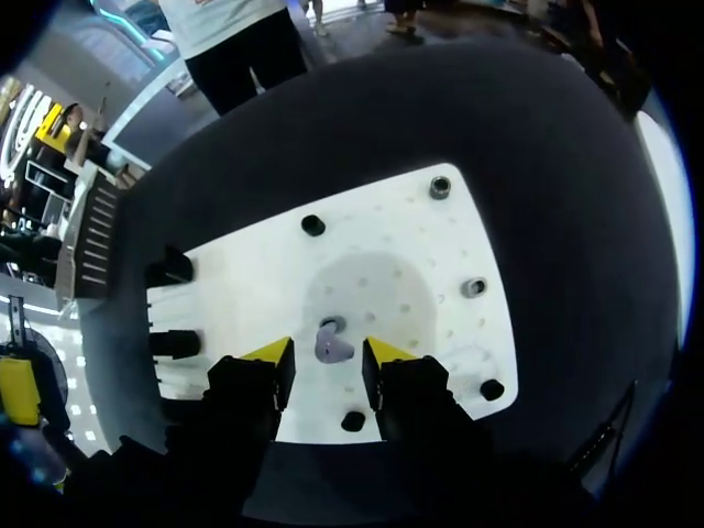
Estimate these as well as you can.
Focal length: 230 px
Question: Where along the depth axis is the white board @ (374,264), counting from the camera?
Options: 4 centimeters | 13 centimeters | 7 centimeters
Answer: 13 centimeters

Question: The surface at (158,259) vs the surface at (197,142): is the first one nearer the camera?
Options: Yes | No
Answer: Yes

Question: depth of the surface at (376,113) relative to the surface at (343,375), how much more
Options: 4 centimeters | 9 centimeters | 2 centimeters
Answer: 4 centimeters

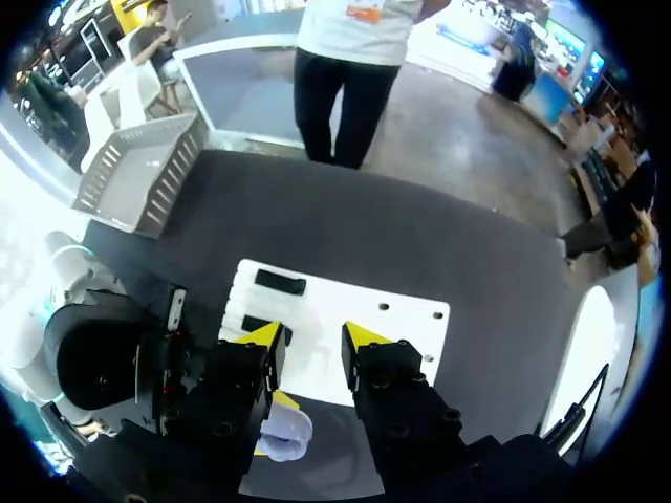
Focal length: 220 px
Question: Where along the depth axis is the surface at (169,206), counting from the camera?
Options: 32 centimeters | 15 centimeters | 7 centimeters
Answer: 32 centimeters

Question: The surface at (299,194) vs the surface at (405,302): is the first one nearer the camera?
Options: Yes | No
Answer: No

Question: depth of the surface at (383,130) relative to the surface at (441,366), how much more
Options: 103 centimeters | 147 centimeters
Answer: 103 centimeters

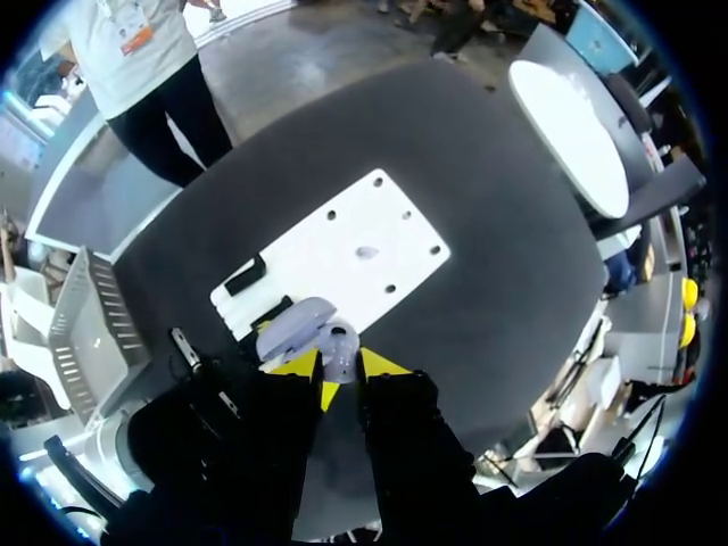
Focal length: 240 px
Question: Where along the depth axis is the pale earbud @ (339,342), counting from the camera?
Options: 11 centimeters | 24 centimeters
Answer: 11 centimeters

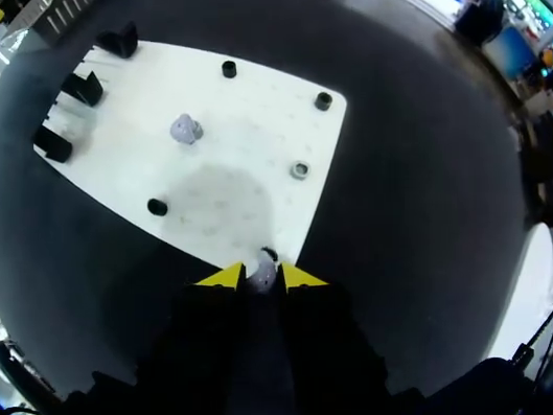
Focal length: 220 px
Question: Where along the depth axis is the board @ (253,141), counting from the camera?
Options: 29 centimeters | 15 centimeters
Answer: 15 centimeters

